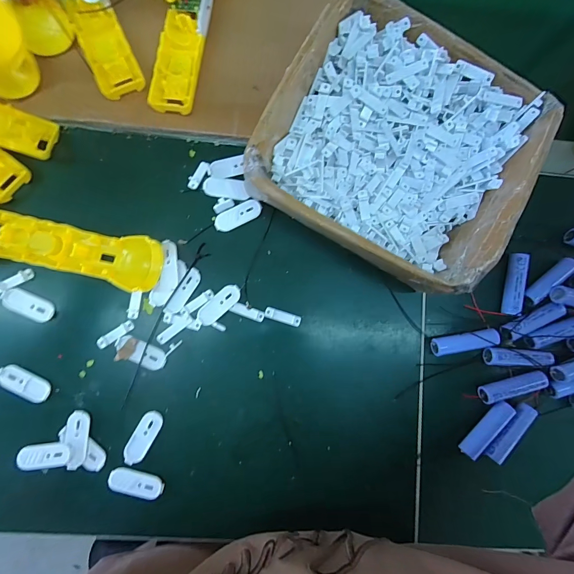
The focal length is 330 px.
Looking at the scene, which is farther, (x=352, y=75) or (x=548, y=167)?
(x=548, y=167)

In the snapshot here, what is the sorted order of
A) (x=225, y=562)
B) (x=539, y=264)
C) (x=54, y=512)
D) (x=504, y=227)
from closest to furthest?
(x=225, y=562)
(x=504, y=227)
(x=54, y=512)
(x=539, y=264)

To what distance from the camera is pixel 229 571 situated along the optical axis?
0.244 m

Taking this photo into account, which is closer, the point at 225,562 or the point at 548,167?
the point at 225,562

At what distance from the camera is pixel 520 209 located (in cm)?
27.7

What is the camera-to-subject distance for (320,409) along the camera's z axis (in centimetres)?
33.7

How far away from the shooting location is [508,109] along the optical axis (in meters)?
0.308

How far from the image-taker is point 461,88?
0.307 metres

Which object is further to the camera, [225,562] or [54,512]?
[54,512]

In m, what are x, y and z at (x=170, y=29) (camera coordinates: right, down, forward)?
(-0.117, -0.259, 0.331)

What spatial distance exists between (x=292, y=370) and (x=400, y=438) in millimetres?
131

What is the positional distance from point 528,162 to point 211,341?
33.5 cm

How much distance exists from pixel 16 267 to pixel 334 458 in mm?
368

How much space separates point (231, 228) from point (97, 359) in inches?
7.28

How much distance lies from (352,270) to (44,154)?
32.5cm

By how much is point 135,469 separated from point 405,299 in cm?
31.6

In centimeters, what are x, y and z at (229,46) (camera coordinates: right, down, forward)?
(-6.2, -25.7, 35.2)

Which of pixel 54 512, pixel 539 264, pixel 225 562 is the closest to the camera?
pixel 225 562

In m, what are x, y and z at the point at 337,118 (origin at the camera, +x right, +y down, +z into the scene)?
(0.047, -0.158, 0.308)

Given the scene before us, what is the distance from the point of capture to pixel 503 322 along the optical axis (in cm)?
34.5

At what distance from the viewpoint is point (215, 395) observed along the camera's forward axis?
329 millimetres

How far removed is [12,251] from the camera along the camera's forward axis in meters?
0.315

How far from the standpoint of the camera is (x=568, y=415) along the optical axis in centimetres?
37.5
